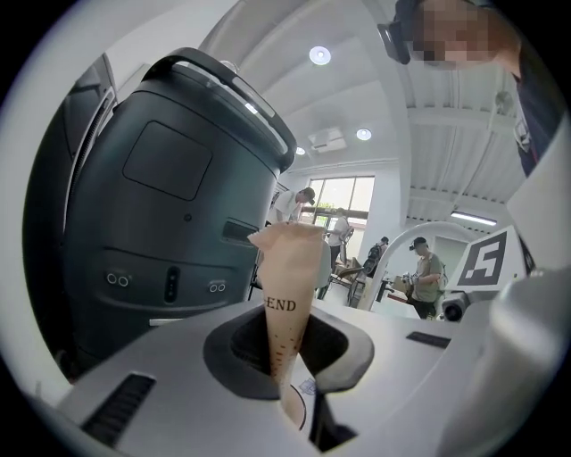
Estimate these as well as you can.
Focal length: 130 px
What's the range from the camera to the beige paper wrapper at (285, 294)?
I'd estimate 67 millimetres.

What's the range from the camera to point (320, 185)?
I'd estimate 6376 millimetres.

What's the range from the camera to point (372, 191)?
I'd estimate 4635 millimetres.

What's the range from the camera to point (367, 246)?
I'd estimate 4209 millimetres.

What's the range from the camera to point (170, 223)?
I'd estimate 220 millimetres.

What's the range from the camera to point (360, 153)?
I'd estimate 4559 millimetres.

